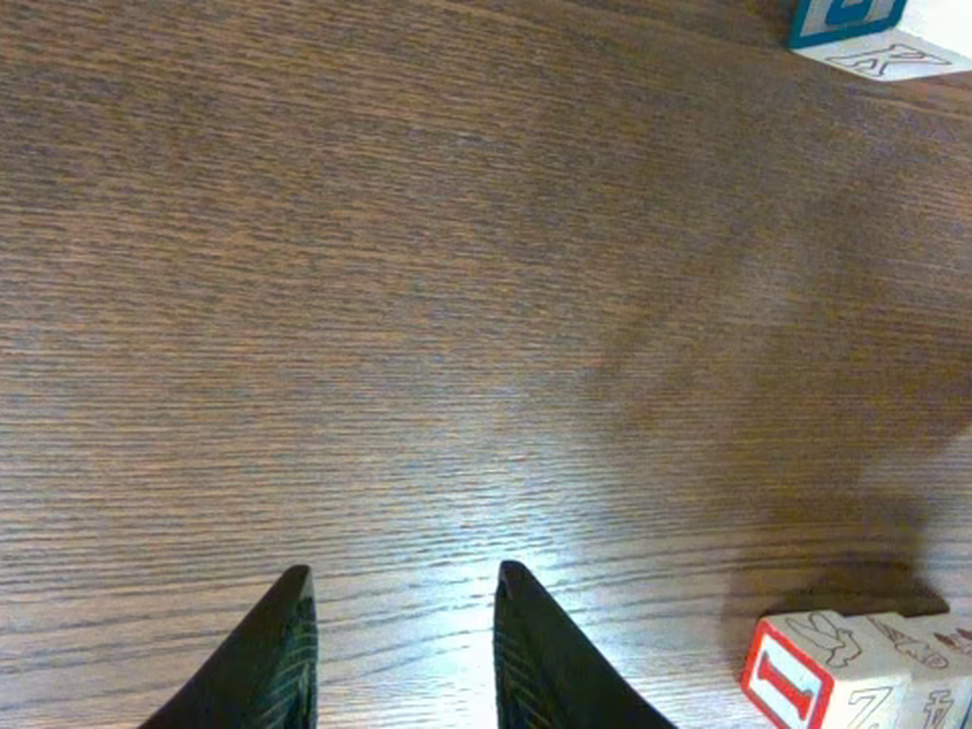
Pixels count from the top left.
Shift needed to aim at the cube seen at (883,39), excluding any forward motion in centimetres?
10.2cm to the right and 7.4cm up

